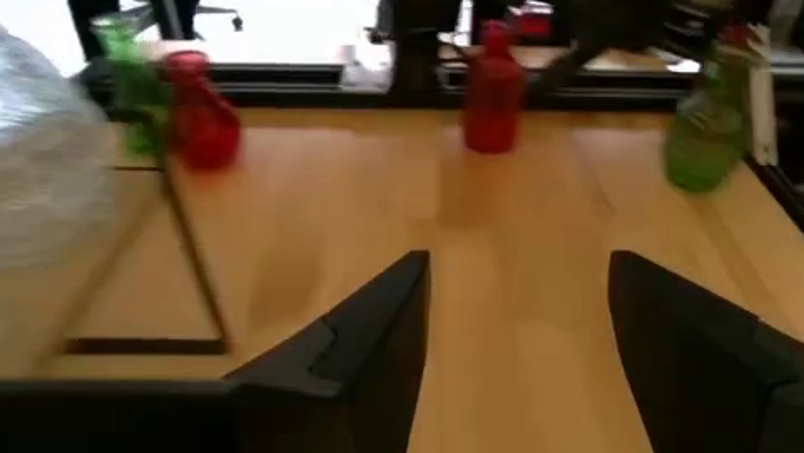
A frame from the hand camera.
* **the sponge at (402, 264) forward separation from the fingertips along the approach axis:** Not in the image
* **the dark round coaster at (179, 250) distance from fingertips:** Not in frame
